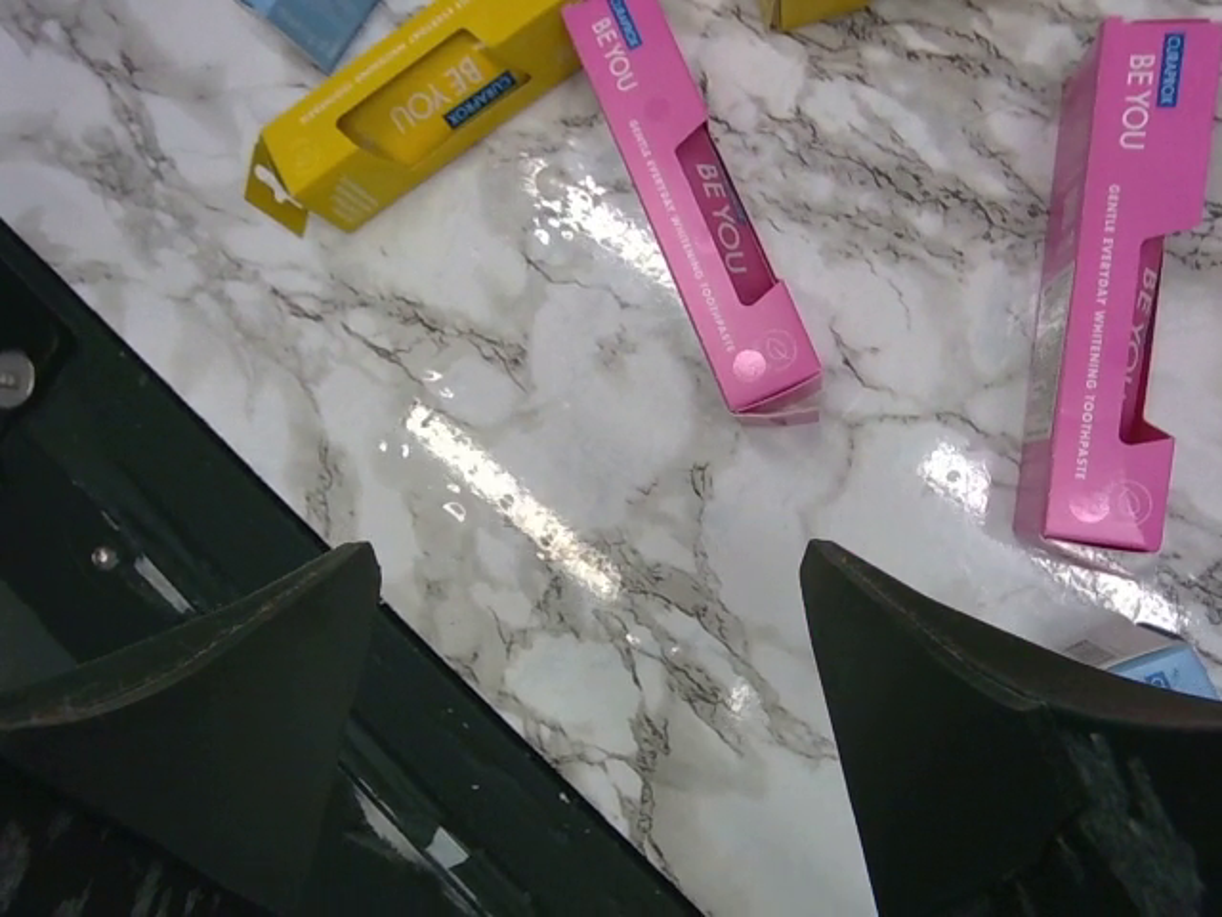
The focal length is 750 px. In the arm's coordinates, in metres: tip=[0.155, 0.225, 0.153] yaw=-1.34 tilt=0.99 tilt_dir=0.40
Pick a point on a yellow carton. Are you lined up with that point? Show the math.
Yellow carton: pixel (464, 65)
Spot straight below the gripper: (689, 548)
Error right in the image ≈ -0.078 m
Error up in the image ≈ 0.185 m
Image right, in the arm's axes = (cos(yaw), sin(yaw)) = (cos(-1.34), sin(-1.34)) = (0.229, -0.973)
Image up, in the arm's axes = (-sin(yaw), cos(yaw)) = (0.973, 0.229)
Move = error right × image right + error up × image up = -0.078 × (0.229, -0.973) + 0.185 × (0.973, 0.229) = (0.162, 0.118) m
Goal = tip + move = (0.155, 0.225) + (0.162, 0.118) = (0.317, 0.343) m
Distance to move = √(0.162² + 0.118²) = 0.200 m
Lined up (within 0.02 m)? 0.200 ≥ 0.02, so no
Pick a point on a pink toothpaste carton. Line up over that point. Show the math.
Pink toothpaste carton: pixel (1138, 104)
Spot straight below the gripper: (689, 548)
Error right in the image ≈ 0.144 m
Error up in the image ≈ 0.132 m
Image right, in the arm's axes = (cos(yaw), sin(yaw)) = (cos(-1.34), sin(-1.34)) = (0.229, -0.973)
Image up, in the arm's axes = (-sin(yaw), cos(yaw)) = (0.973, 0.229)
Move = error right × image right + error up × image up = 0.144 × (0.229, -0.973) + 0.132 × (0.973, 0.229) = (0.161, -0.110) m
Goal = tip + move = (0.155, 0.225) + (0.161, -0.110) = (0.316, 0.115) m
Distance to move = √(0.161² + (-0.110)²) = 0.195 m
Lined up before the move (within 0.02 m)? 0.195 ≥ 0.02, so no
